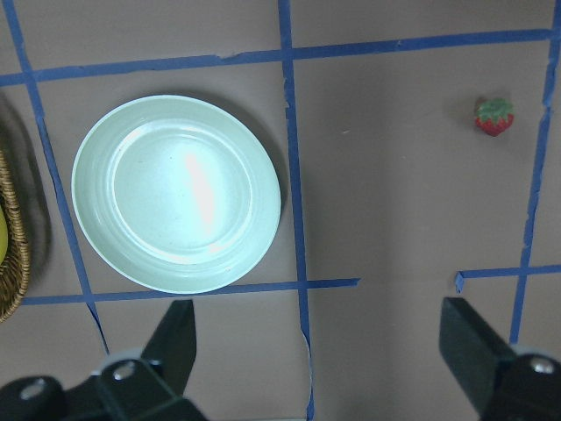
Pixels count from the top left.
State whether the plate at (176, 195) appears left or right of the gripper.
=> left
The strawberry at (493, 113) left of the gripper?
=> no
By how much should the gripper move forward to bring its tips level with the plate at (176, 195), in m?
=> ~0.249 m
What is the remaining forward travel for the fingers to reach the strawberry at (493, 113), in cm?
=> ~22.2 cm
